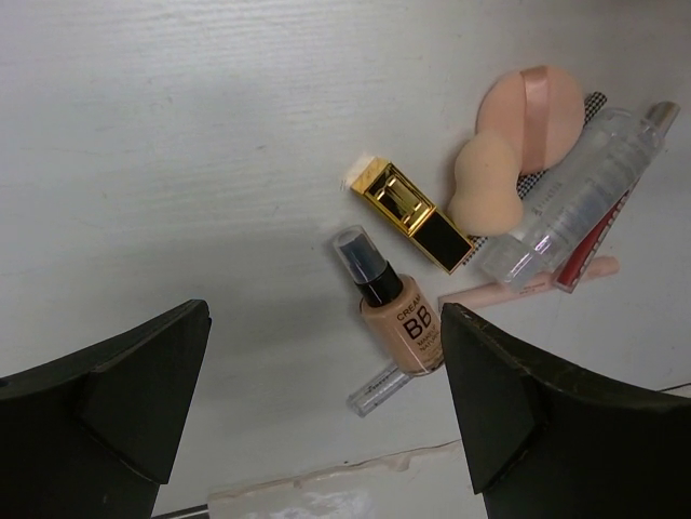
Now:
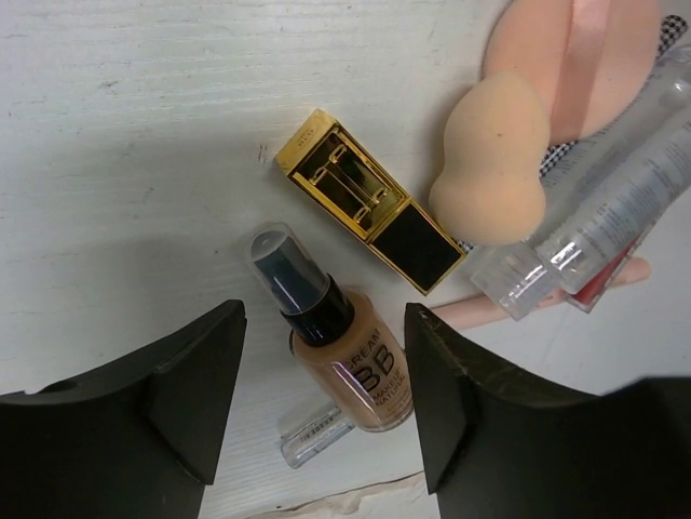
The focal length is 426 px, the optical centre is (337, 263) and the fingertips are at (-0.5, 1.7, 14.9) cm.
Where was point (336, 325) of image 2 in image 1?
[391, 291]
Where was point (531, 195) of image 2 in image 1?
[512, 202]
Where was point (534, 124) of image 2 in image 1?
[507, 157]
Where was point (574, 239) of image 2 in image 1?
[548, 233]
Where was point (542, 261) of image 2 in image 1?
[528, 249]
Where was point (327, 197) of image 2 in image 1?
[385, 207]
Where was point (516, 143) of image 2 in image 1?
[497, 169]
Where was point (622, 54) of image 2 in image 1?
[561, 116]
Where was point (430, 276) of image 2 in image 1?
[451, 260]
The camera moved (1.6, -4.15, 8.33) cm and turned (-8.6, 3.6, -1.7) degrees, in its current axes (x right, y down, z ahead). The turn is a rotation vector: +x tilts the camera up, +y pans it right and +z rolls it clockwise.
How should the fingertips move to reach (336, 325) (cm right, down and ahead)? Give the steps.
Match in image 1: (391, 291)
Lens distortion: small
Without the rotation = (391, 291) rotated by (8.6, -3.6, 1.7) degrees = (364, 228)
Shift in y = 228 − 325 = -97 px
Pixels from centre = 228 − 263 = -35 px
Depth = (focal length × move down − pixels from centre × move ahead) ÷ shift = (426 × (-4.15) − (-35) × 8.33) ÷ (-97) = (-1767.9 − (-291.55)) ÷ (-97) = -1476.35 ÷ (-97) = 15.2 cm
Right of the camera = (x − centre x) × depth ÷ focal length = (336 − 337) × 15.2 ÷ 426 = 0.0 cm
Down from the camera = (y − centre y) × depth ÷ focal length = (325 − 263) × 15.2 ÷ 426 = 2.2 cm
Offset = (right, down, depth) − fingertips = (0.0, 2.2, 15.2) − (-0.5, 1.7, 14.9) = (0.5, 0.5, 0.3) cm
Between the fingers? yes
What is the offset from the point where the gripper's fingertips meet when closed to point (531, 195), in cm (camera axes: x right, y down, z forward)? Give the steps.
Match in image 1: (512, 202)
Lens distortion: small
Without the rotation = (512, 202) rotated by (8.6, -3.6, 1.7) degrees = (489, 142)
Shift in y = 142 − 195 = -53 px
Pixels from centre = 142 − 263 = -121 px
Depth = (focal length × move down − pixels from centre × move ahead) ÷ shift = (426 × (-4.15) − (-121) × 8.33) ÷ (-53) = (-1767.9 − (-1007.93)) ÷ (-53) = -759.97 ÷ (-53) = 14.3 cm
Right of the camera = (x − centre x) × depth ÷ focal length = (531 − 337) × 14.3 ÷ 426 = 6.5 cm
Down from the camera = (y − centre y) × depth ÷ focal length = (195 − 263) × 14.3 ÷ 426 = -2.3 cm
Offset = (right, down, depth) − fingertips = (6.5, -2.3, 14.3) − (-0.5, 1.7, 14.9) = (7.0, -4.0, -0.6) cm
Between the fingers? no
